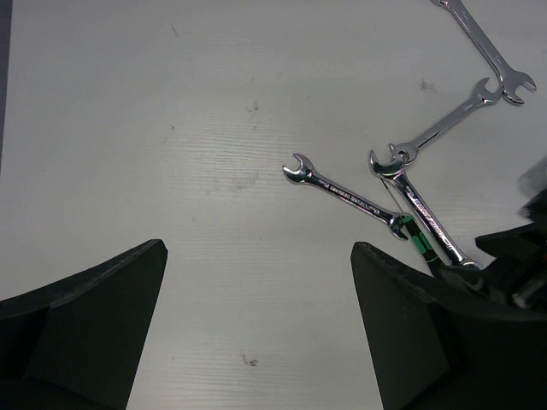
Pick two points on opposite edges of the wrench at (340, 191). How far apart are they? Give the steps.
Real size ≈ 12.6 cm
Opposite edges: (297, 169), (403, 224)
Apparent size = √((403 − 297)² + (224 − 169)²) = 119 px
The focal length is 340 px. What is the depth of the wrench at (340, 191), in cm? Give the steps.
Distance from the camera = focal length × real size / apparent size = 340 × 12.6 / 119 = 36.0 cm
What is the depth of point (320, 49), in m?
0.376
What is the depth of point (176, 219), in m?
0.362
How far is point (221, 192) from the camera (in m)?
0.363
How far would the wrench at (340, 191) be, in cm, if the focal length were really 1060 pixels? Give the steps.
Distance from the camera = focal length × real size / apparent size = 1060 × 12.6 / 119 = 112.2 cm
